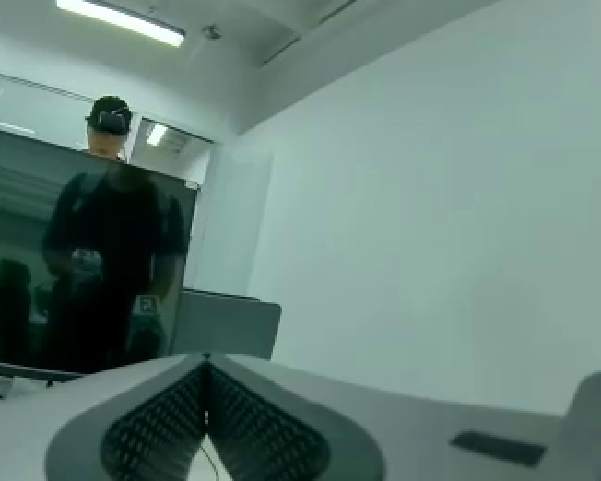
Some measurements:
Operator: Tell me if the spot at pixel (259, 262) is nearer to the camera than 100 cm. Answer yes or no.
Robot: No
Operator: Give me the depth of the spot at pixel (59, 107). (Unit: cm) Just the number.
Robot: 181.1
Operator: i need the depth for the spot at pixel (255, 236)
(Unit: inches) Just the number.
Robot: 95.0
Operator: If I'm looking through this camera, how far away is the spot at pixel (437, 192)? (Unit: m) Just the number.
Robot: 1.371
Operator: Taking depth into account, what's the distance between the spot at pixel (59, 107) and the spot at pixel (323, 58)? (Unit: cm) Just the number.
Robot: 263.7
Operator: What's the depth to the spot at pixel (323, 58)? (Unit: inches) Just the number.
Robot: 95.1
